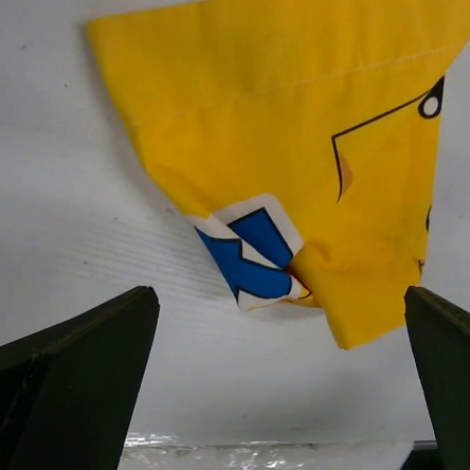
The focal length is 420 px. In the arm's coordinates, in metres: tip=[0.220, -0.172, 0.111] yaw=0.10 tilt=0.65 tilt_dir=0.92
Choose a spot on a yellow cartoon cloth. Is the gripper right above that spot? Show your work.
Yellow cartoon cloth: pixel (279, 110)
Where the gripper would land: (219, 229)
Error right in the image: about 0.039 m
Error up in the image: about 0.053 m
Image right, in the arm's axes = (cos(yaw), sin(yaw)) = (cos(0.10), sin(0.10)) = (0.995, 0.100)
Image up, in the arm's axes = (-sin(yaw), cos(yaw)) = (-0.100, 0.995)
Move = error right * image right + error up * image up = 0.039 * (0.995, 0.100) + 0.053 * (-0.100, 0.995) = (0.034, 0.057) m
New position = tip + move = (0.220, -0.172) + (0.034, 0.057) = (0.254, -0.115) m
Distance to move = sqrt(0.034^2 + 0.057^2) = 0.066 m
Lined up (within 0.02 m)? 0.066 >= 0.02, so no
